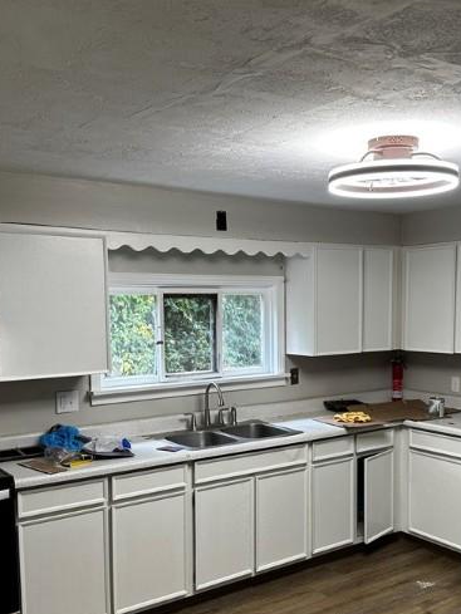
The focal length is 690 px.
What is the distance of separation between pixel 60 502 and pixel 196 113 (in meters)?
1.86

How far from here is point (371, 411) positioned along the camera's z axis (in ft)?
15.1

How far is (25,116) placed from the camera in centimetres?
244

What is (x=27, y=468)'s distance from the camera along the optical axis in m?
3.26

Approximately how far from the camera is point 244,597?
373cm

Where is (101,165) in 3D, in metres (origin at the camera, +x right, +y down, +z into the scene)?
(-0.59, -0.65, 3.29)

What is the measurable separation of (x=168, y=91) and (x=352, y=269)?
276cm

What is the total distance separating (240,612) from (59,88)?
2.73 m

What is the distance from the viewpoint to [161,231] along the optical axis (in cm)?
397

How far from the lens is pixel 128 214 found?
3.86 meters

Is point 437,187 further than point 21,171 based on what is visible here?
No

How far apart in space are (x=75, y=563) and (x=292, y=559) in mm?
1351

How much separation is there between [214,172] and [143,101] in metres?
1.20

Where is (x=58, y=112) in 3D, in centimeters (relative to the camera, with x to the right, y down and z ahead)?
(-57, -64, 239)

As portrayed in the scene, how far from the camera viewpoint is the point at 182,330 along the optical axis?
14.2 ft

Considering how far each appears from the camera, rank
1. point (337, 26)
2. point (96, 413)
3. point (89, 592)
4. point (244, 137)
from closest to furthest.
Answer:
1. point (337, 26)
2. point (244, 137)
3. point (89, 592)
4. point (96, 413)

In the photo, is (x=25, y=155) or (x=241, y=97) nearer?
(x=241, y=97)

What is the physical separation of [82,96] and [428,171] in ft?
4.04

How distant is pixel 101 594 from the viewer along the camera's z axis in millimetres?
3254

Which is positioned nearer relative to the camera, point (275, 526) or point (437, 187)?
point (437, 187)

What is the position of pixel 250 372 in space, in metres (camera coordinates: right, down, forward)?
(0.14, 0.44, 4.58)

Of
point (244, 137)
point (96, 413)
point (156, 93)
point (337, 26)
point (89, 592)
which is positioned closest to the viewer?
point (337, 26)

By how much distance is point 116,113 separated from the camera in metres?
2.39
